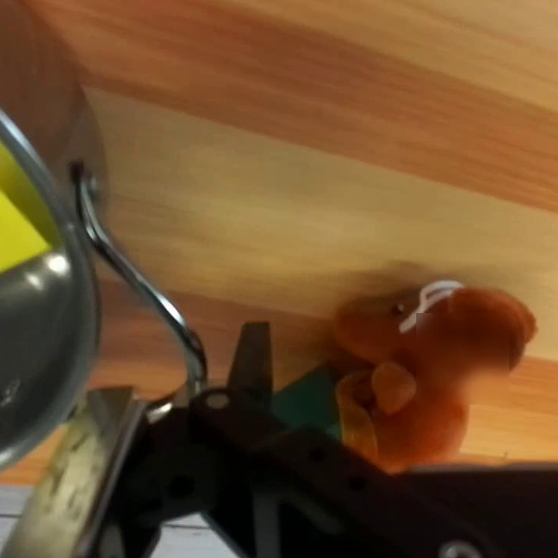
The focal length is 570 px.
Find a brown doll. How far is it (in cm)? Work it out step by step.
Location: (442, 332)
Endpoints: (336, 394), (522, 352)
Span in pixels = √((522 − 336)² + (394 − 352)²) = 191 px
Actual span ≈ 6.1 cm
Depth = focal length × actual span / span in pixels = 570 × 6.1 / 191 = 18.2 cm
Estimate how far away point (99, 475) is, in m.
0.090
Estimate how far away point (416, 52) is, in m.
0.151
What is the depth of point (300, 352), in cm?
20.7
